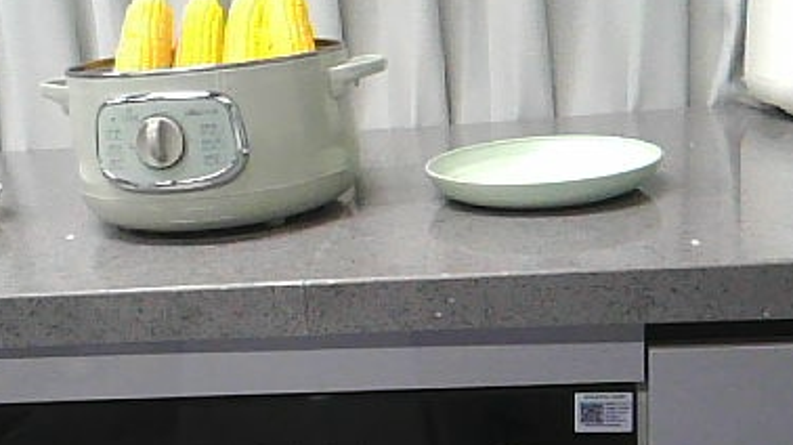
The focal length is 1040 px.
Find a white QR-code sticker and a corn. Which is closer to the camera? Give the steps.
White QR-code sticker: pixel (598, 412), depth: about 76.0 cm
Corn: pixel (202, 15), depth: about 97.0 cm
Depths: 76.0 < 97.0
Closer to the camera: white QR-code sticker
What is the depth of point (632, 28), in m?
1.29
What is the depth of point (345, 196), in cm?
99.5
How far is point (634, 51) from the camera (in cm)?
129.8
